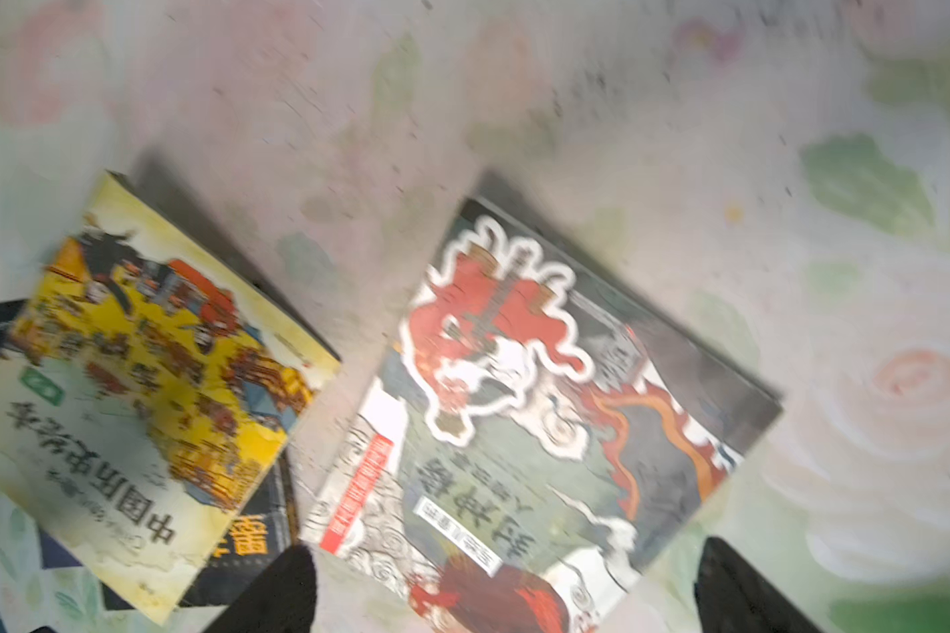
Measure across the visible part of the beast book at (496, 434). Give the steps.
Actual size ≈ 17.1 cm
Opposite edges: (389, 350), (653, 557)
Size in the image = √((653 − 389)² + (557 − 350)²) = 335 px
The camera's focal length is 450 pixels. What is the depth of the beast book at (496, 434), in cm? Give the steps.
Distance from the camera = focal length × actual size / size in the image = 450 × 17.1 / 335 = 23.0 cm
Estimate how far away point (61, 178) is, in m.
0.38
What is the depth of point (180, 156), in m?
0.33
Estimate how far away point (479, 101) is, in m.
0.24
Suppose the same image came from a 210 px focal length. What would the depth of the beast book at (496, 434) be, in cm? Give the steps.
Distance from the camera = focal length × actual size / size in the image = 210 × 17.1 / 335 = 10.7 cm
